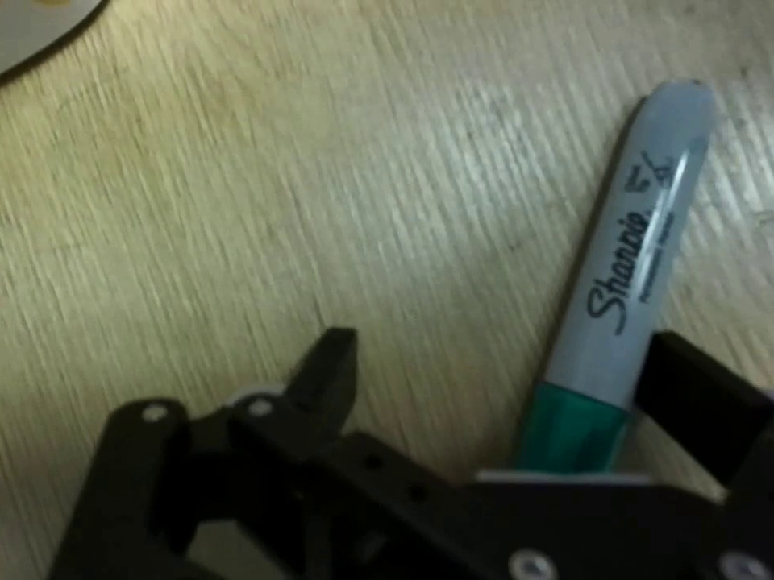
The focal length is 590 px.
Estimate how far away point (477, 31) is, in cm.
16.7
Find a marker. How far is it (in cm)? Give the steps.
Position in the image: (579, 412)
Opposite edges: (581, 266), (663, 291)
Span in the image = √((663 − 581)² + (291 − 266)²) = 86 px
Physical span ≈ 2.1 cm
Distance = focal length × physical span ÷ span in the image = 590 × 2.1 ÷ 86 = 14.4 cm
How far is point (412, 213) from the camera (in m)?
0.163
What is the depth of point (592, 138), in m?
0.166
